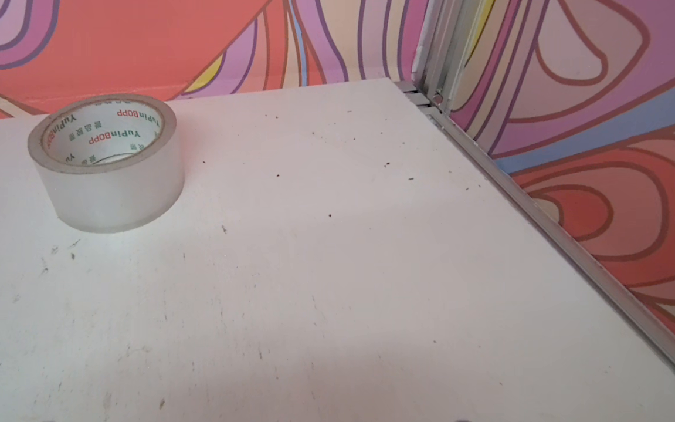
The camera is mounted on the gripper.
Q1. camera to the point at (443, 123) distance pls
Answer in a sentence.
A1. Along the camera's viewing axis, the point at (443, 123) is 42.1 cm out.

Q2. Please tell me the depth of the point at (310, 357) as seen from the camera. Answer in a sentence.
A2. The point at (310, 357) has a depth from the camera of 20.2 cm.

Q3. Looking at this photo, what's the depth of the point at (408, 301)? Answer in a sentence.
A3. The camera is separated from the point at (408, 301) by 23.8 cm.

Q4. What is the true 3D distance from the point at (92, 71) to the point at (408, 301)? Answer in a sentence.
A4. The 3D distance between the point at (92, 71) and the point at (408, 301) comes to 35.4 cm.

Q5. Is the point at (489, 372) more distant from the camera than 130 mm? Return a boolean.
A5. true

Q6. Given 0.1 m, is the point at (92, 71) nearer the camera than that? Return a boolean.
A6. false

